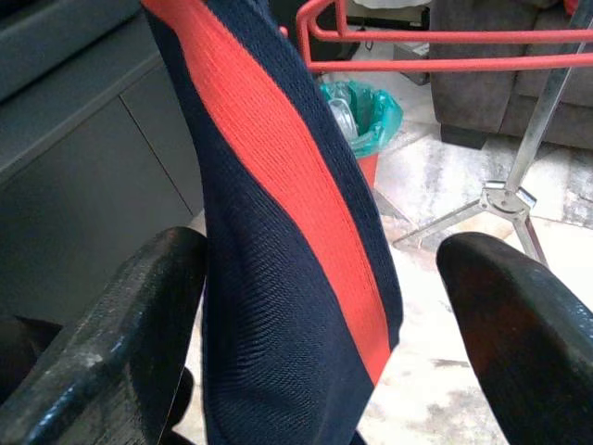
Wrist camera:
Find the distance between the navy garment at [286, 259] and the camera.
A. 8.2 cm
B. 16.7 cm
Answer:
A.
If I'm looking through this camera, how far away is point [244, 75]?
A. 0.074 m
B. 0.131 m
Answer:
A.
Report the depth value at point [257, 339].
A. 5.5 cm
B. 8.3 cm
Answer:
B.
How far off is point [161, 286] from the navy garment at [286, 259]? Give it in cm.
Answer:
2.6 cm
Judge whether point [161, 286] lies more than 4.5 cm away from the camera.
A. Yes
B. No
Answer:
A.
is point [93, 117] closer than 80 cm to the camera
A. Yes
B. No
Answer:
A.
